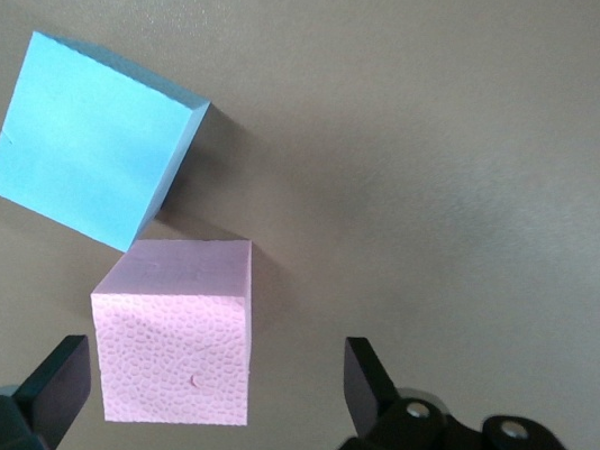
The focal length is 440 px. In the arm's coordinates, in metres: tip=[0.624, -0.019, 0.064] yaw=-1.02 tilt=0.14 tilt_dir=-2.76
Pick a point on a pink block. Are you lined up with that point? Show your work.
Pink block: at (171, 305)
Where the gripper would land: (218, 349)
Offset right in the image ≈ -0.018 m
Offset up in the image ≈ 0.019 m
Image right, in the arm's axes = (cos(yaw), sin(yaw)) = (cos(-1.02), sin(-1.02)) = (0.523, -0.852)
Image up, in the arm's axes = (-sin(yaw), cos(yaw)) = (0.852, 0.523)
Move = offset right × image right + offset up × image up = -0.018 × (0.523, -0.852) + 0.019 × (0.852, 0.523) = (0.007, 0.025) m
Target = tip + move = (0.624, -0.019) + (0.007, 0.025) = (0.631, 0.006) m
Length of the move = √(0.007² + 0.025²) = 0.026 m
Lined up (within 0.02 m)? 0.026 ≥ 0.02, so no
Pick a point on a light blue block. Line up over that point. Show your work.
Light blue block: at (99, 130)
Where the gripper would land: (218, 349)
Offset right in the image ≈ -0.039 m
Offset up in the image ≈ 0.087 m
Image right, in the arm's axes = (cos(yaw), sin(yaw)) = (cos(-1.02), sin(-1.02)) = (0.523, -0.852)
Image up, in the arm's axes = (-sin(yaw), cos(yaw)) = (0.852, 0.523)
Move = offset right × image right + offset up × image up = -0.039 × (0.523, -0.852) + 0.087 × (0.852, 0.523) = (0.054, 0.079) m
Target = tip + move = (0.624, -0.019) + (0.054, 0.079) = (0.678, 0.060) m
Length of the move = √(0.054² + 0.079²) = 0.096 m
Lined up before the move (within 0.02 m)? 0.096 ≥ 0.02, so no
